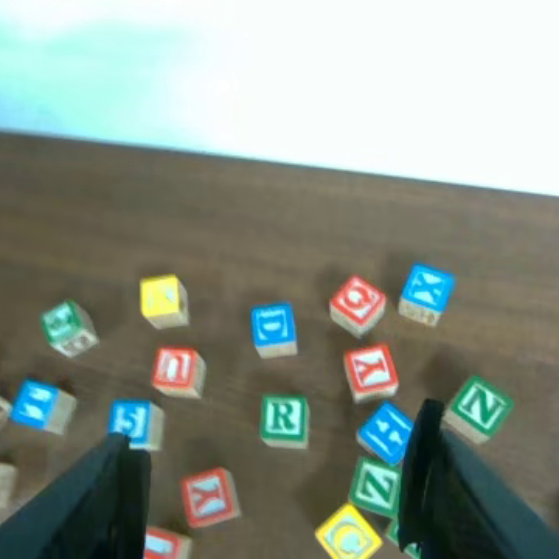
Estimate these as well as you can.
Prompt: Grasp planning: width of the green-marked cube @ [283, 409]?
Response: Looks like 32 millimeters.

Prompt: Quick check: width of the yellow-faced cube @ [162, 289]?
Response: I'd put it at 37 millimeters.

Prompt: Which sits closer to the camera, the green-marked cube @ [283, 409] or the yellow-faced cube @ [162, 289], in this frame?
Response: That's the green-marked cube.

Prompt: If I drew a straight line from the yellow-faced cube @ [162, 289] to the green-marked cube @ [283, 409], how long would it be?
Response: It comes to 136 millimeters.

